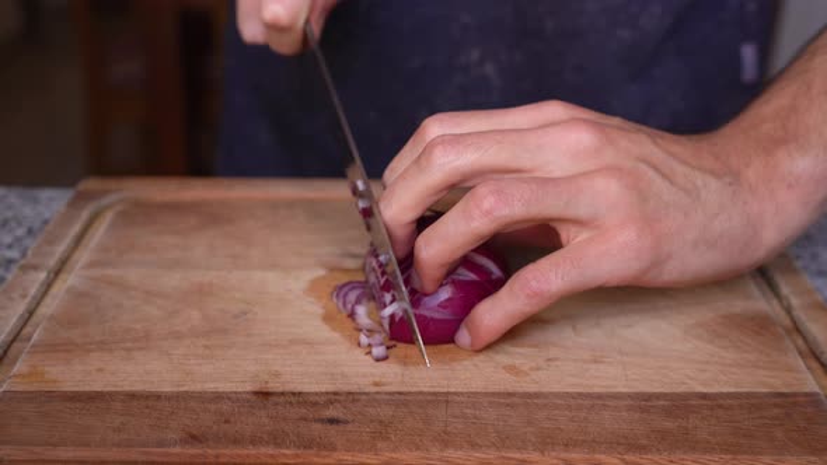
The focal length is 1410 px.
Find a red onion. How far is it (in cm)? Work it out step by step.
Position in the image: (425, 306)
Opposite edges: (342, 311), (505, 279)
Apparent size = √((505 - 342)² + (311 - 279)²) = 166 px
Actual size ≈ 6.9 cm
Distance from the camera = focal length × actual size / apparent size = 1410 × 6.9 / 166 = 58.6 cm
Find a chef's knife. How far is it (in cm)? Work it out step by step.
Position in the image: (366, 195)
Opposite edges: (307, 21), (428, 366)
Apparent size = √((428 - 307)² + (366 - 21)²) = 366 px
Actual size ≈ 15.7 cm
Distance from the camera = focal length × actual size / apparent size = 1410 × 15.7 / 366 = 60.5 cm
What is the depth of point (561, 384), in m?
0.56
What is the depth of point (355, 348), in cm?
58.4
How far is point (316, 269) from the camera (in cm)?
64.6
